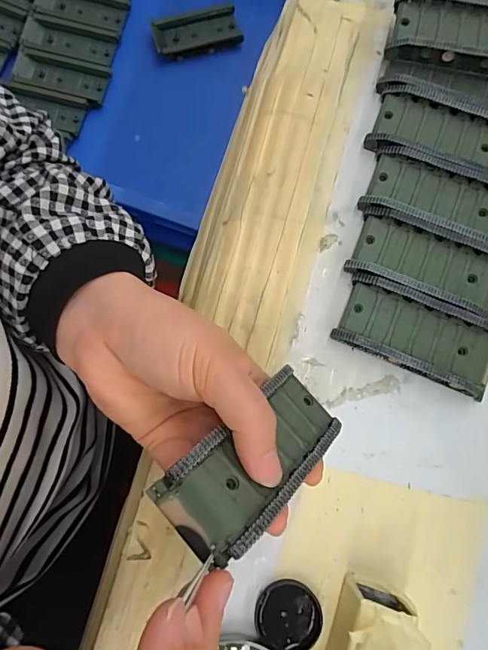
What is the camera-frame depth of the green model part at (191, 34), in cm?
48.5
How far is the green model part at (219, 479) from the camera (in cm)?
19.7
